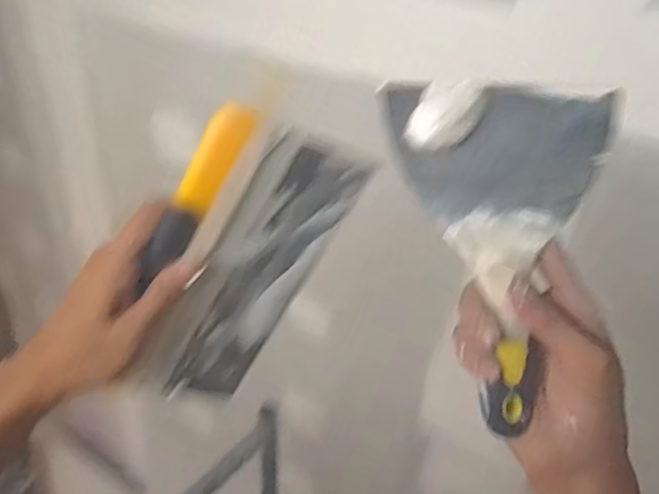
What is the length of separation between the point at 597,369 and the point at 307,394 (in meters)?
1.394

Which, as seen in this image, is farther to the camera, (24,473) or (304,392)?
(24,473)

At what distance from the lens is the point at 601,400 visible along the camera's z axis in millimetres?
329

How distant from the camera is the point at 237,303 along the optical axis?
1.473ft

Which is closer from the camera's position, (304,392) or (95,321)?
(95,321)

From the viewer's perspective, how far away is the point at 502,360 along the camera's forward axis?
342 mm

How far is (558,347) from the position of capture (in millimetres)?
333

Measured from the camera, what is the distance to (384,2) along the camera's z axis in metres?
0.896

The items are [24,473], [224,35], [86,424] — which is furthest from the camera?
[24,473]

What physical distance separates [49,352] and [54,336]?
1.0 cm

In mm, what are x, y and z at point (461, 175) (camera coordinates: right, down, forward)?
(80, -43, 352)

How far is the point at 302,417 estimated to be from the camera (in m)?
1.674

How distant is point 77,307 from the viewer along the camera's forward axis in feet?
1.277

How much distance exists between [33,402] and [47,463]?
218.6 cm

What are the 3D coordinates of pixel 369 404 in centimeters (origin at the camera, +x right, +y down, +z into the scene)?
(10.9, 43.5, 160.1)

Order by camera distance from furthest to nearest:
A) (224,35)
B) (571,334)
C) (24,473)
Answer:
(24,473) > (224,35) > (571,334)

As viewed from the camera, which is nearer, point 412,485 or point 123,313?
point 123,313

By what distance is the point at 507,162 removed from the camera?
1.160 ft

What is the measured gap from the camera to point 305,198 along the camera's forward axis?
1.365 ft

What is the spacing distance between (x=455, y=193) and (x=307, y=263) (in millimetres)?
144

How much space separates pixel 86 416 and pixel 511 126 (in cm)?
209.1

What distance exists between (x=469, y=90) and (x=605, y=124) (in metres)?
0.088

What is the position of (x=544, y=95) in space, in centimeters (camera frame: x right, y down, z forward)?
(13.2, -9.3, 35.3)
